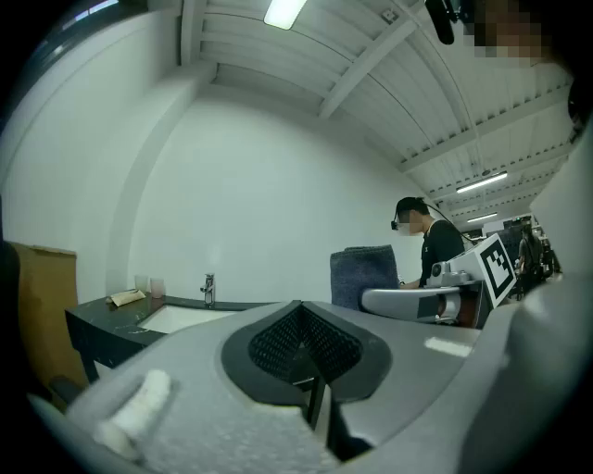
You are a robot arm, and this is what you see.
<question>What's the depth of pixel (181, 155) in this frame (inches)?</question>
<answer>28.2</answer>
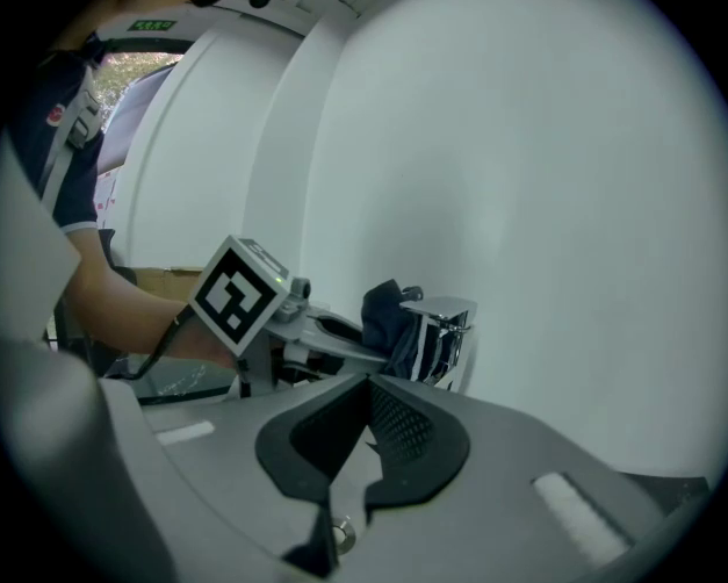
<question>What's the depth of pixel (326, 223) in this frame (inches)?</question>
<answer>18.3</answer>
